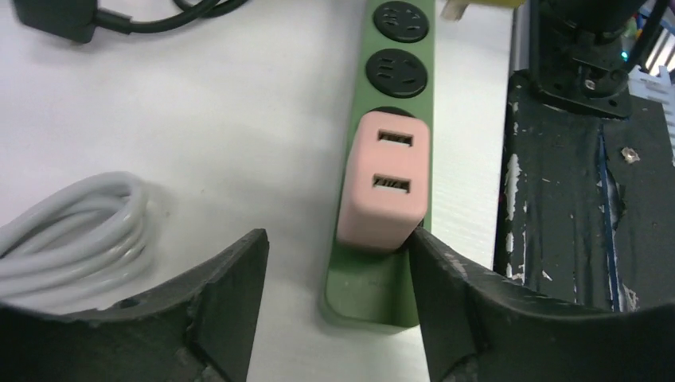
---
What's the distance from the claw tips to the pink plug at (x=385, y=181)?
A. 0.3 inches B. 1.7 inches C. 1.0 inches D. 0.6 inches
B.
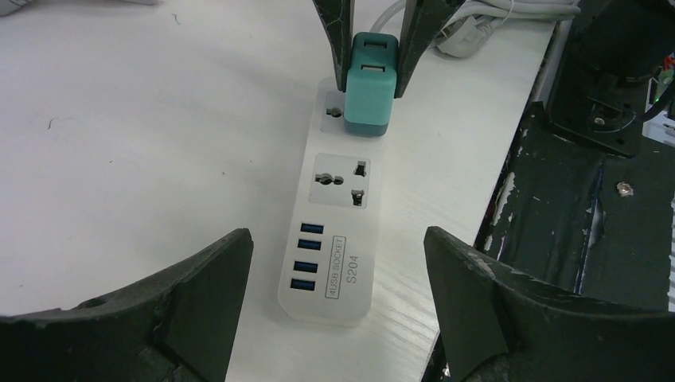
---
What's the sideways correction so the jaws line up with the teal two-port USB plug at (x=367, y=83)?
Right 0.6 inches
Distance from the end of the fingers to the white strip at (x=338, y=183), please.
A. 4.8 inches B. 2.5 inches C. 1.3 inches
B.
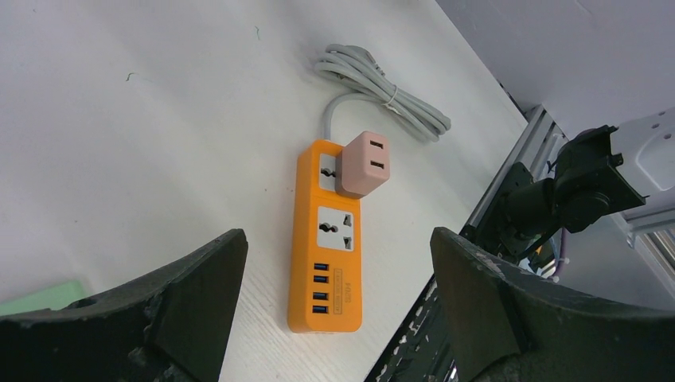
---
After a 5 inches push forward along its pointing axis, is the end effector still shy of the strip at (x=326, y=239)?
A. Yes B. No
B.
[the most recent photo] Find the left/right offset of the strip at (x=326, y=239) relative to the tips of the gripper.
Left 0.4 inches
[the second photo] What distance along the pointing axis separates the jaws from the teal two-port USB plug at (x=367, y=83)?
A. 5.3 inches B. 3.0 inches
B.
